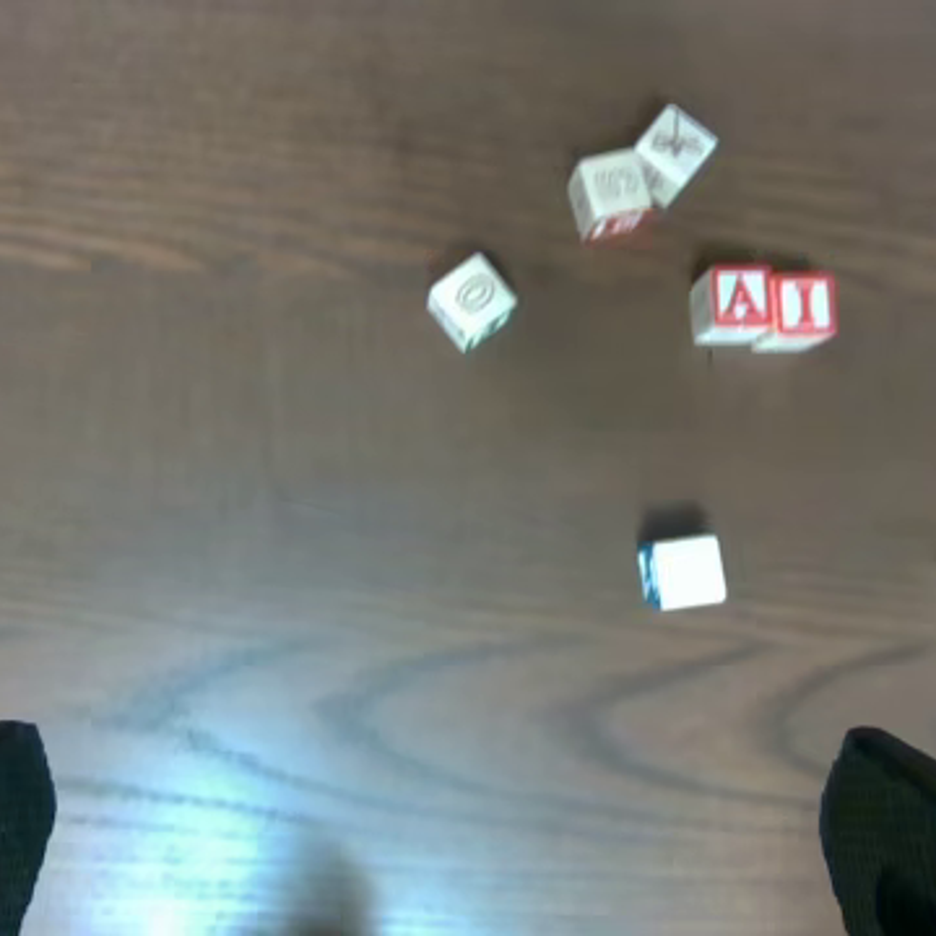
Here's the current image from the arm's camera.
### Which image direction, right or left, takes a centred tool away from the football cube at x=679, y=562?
left

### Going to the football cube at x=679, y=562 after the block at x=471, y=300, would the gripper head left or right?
right

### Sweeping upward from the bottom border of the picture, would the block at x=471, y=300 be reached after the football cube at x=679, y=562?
yes

